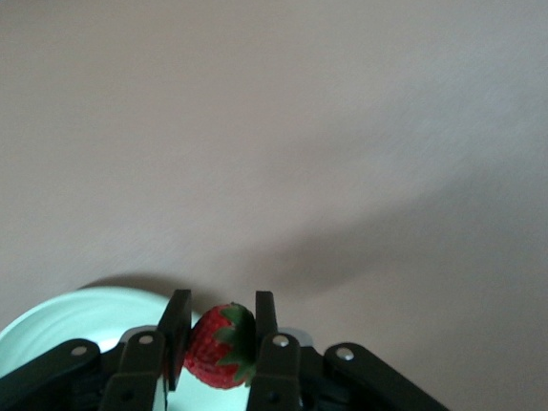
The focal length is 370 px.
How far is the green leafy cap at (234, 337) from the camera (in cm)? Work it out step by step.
True span ≈ 2.8 cm
Edges: (234, 303), (234, 379)
Apparent span = 379 − 303 = 76 px
Distance from the camera = focal length × true span ÷ apparent span = 370 × 2.8 ÷ 76 = 13.6 cm
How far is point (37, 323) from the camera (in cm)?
23.6
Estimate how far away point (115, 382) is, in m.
0.090
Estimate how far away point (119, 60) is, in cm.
26.0
